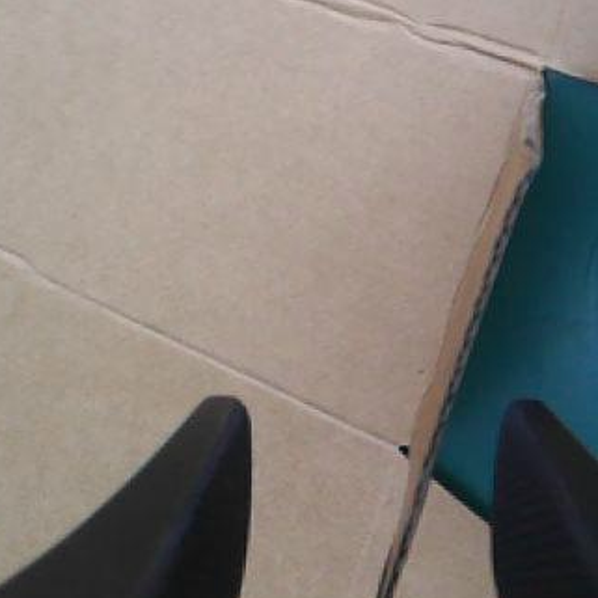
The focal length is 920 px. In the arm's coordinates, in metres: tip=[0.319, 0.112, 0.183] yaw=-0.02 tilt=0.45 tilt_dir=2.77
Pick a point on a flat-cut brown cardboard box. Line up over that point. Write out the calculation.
Flat-cut brown cardboard box: pixel (153, 108)
Spot straight below the gripper: (547, 282)
Error right in the picture ≈ -0.108 m
Error up in the picture ≈ 0.034 m
Picture right, in the arm's axes = (cos(yaw), sin(yaw)) = (cos(-0.02), sin(-0.02)) = (1.000, -0.020)
Picture up, in the arm's axes = (-sin(yaw), cos(yaw)) = (0.020, 1.000)
Move = error right × picture right + error up × picture up = -0.108 × (1.000, -0.020) + 0.034 × (0.020, 1.000) = (-0.107, 0.036) m
Goal = tip + move = (0.319, 0.112) + (-0.107, 0.036) = (0.212, 0.148) m
Distance to move = √((-0.107)² + 0.036²) = 0.113 m
Lined up before moving (within 0.02 m)? 0.113 ≥ 0.02, so no
